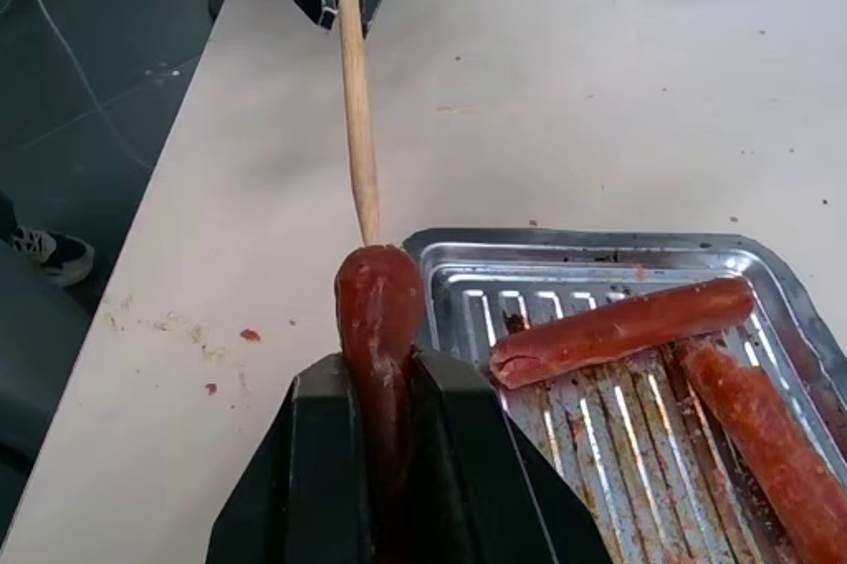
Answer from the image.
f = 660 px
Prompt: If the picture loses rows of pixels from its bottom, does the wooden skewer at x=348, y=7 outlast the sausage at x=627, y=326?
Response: Yes

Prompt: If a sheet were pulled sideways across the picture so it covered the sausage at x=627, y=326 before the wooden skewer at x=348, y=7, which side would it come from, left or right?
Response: Right

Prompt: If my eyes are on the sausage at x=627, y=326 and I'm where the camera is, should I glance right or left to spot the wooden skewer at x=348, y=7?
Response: Left

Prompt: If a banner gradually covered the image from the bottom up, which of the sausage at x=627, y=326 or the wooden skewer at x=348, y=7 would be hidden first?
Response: The sausage

